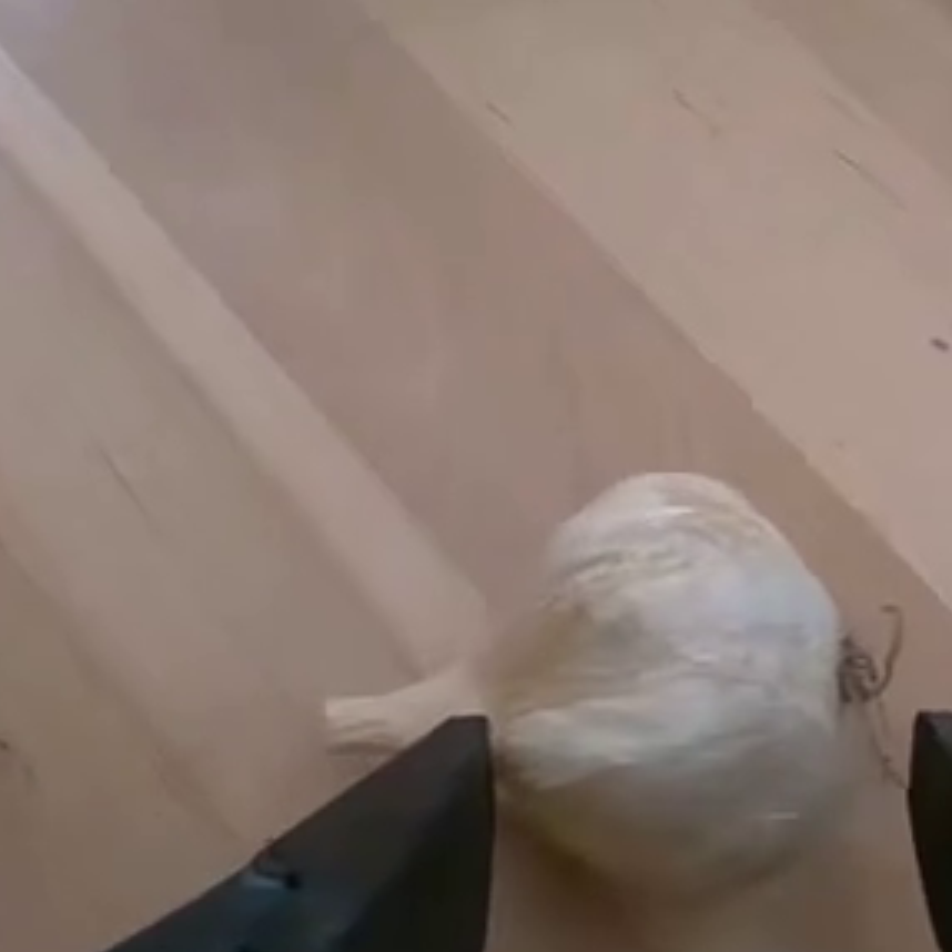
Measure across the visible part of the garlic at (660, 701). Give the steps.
True size: about 4.6 cm
Edges: (514, 814), (820, 579)
Size in the image = sqrt((820 - 514)^2 + (814 - 579)^2) = 386 px
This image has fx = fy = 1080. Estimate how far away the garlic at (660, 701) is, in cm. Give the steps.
Depth = focal length * true size / size in the image = 1080 * 4.6 / 386 = 12.9 cm
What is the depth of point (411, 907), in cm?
8.4
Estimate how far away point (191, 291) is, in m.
0.164
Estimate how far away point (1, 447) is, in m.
0.160
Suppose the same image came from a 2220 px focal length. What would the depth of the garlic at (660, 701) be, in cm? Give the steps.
Depth = focal length * true size / size in the image = 2220 * 4.6 / 386 = 26.5 cm
